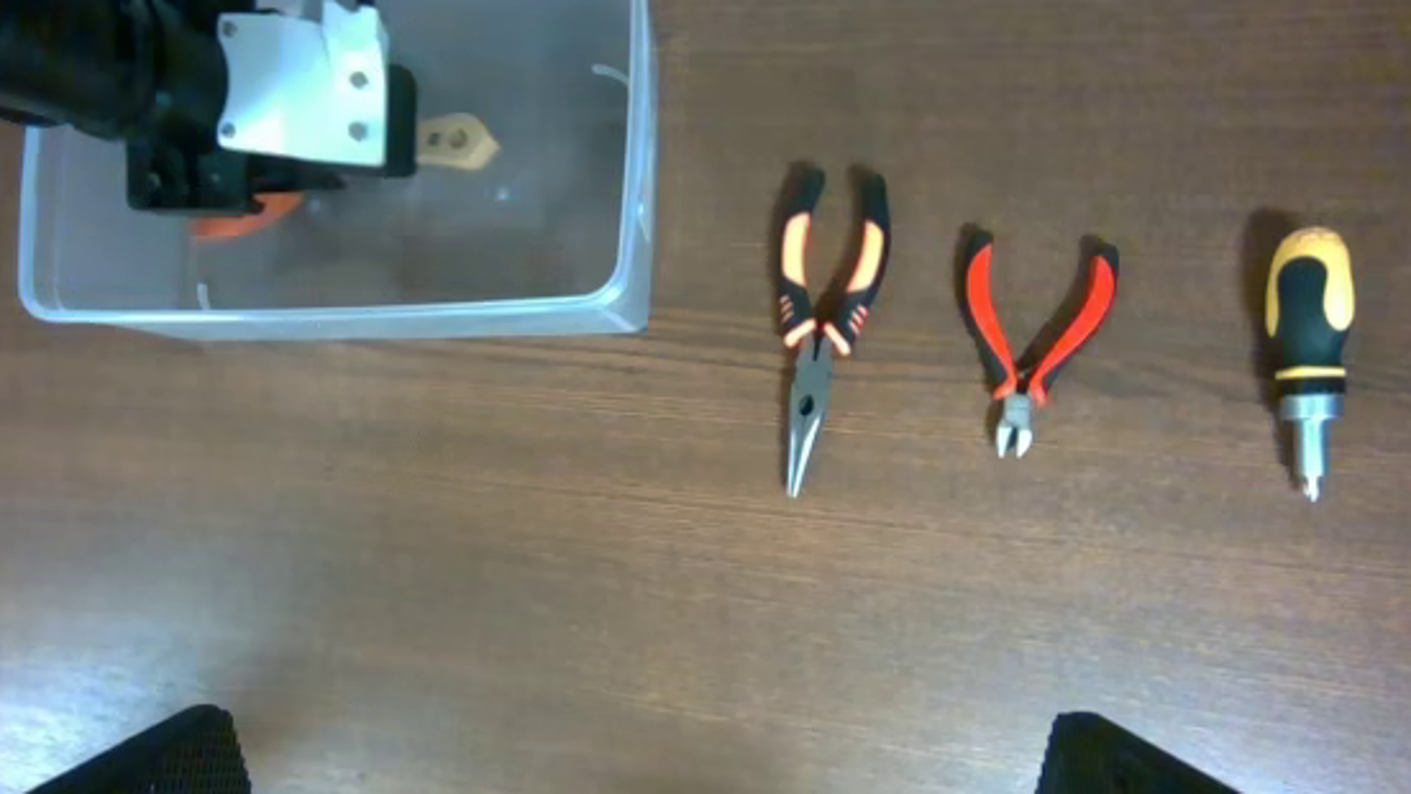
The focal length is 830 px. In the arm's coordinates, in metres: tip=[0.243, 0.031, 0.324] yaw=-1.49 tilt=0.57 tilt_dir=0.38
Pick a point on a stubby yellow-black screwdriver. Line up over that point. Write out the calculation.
Stubby yellow-black screwdriver: pixel (1309, 280)
Going straight down, the gripper lands at: (767, 591)
Error right in the image ≈ 0.241 m
Error up in the image ≈ 0.140 m
Image right, in the arm's axes = (cos(yaw), sin(yaw)) = (cos(-1.49), sin(-1.49)) = (0.081, -0.997)
Image up, in the arm's axes = (-sin(yaw), cos(yaw)) = (0.997, 0.081)
Move = error right × image right + error up × image up = 0.241 × (0.081, -0.997) + 0.140 × (0.997, 0.081) = (0.159, -0.229) m
New position = tip + move = (0.243, 0.031) + (0.159, -0.229) = (0.402, -0.198) m
Length of the move = √(0.159² + (-0.229)²) = 0.279 m
Lined up before moving (within 0.02 m)? 0.279 ≥ 0.02, so no
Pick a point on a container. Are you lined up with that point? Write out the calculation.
Container: pixel (503, 249)
Going straight down, the gripper lands at: (767, 591)
Error right in the image ≈ -0.145 m
Error up in the image ≈ 0.189 m
Image right, in the arm's axes = (cos(yaw), sin(yaw)) = (cos(-1.49), sin(-1.49)) = (0.081, -0.997)
Image up, in the arm's axes = (-sin(yaw), cos(yaw)) = (0.997, 0.081)
Move = error right × image right + error up × image up = -0.145 × (0.081, -0.997) + 0.189 × (0.997, 0.081) = (0.177, 0.160) m
New position = tip + move = (0.243, 0.031) + (0.177, 0.160) = (0.420, 0.191) m
Length of the move = √(0.177² + 0.160²) = 0.239 m
Lined up (within 0.02 m)? 0.239 ≥ 0.02, so no
